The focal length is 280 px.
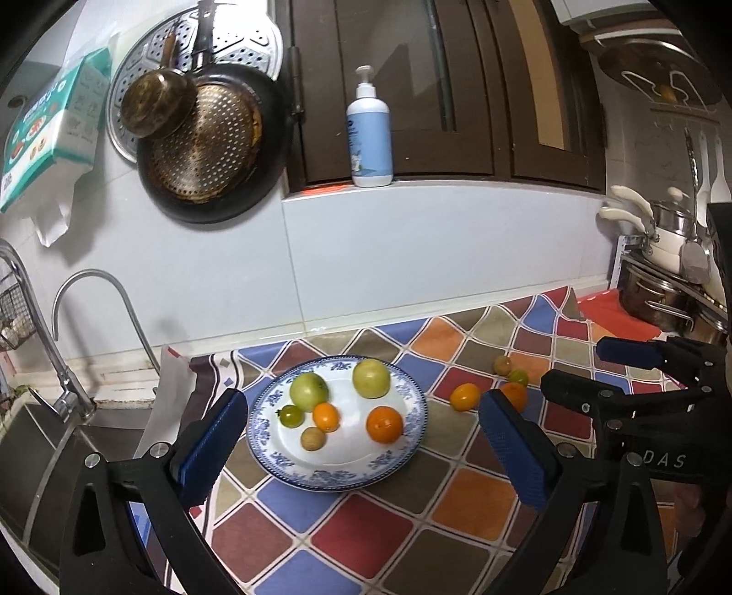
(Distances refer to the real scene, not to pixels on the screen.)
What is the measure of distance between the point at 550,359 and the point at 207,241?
0.546 m

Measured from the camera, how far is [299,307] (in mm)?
418

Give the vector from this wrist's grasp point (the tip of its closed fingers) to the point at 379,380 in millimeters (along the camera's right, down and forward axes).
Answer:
(21, 49, 205)

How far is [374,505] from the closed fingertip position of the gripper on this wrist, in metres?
0.171

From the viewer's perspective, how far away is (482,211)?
1.303ft

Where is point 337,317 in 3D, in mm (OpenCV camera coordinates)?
(-39, 10, 437)

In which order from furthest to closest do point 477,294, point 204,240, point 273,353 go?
point 477,294 → point 273,353 → point 204,240

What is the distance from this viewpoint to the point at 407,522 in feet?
0.646

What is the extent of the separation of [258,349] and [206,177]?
25.8 cm

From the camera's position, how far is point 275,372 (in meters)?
0.411

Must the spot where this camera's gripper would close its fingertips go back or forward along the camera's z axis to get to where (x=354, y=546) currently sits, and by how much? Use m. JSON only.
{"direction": "forward", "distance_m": 0.048}

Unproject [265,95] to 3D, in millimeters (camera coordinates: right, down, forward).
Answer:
(-115, -257, 248)

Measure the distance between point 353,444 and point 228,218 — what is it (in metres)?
0.325

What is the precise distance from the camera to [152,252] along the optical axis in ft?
1.095

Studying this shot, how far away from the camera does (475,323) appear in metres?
0.438

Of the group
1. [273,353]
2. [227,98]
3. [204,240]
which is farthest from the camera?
[273,353]

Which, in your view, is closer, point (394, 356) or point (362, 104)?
point (362, 104)

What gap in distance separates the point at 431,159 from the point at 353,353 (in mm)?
345

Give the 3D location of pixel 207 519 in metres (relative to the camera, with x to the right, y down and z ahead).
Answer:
(-0.157, 0.212, 0.193)

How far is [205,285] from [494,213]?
467 mm

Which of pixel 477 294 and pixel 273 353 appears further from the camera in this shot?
pixel 477 294

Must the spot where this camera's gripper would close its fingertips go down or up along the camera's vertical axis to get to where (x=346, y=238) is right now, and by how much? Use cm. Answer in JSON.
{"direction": "up", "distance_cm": 13.6}

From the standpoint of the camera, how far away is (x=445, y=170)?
1.398 ft

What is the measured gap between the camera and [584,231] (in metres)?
0.445

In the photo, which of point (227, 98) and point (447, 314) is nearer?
point (227, 98)

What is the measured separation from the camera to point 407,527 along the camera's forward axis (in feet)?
0.633

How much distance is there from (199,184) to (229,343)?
251 millimetres
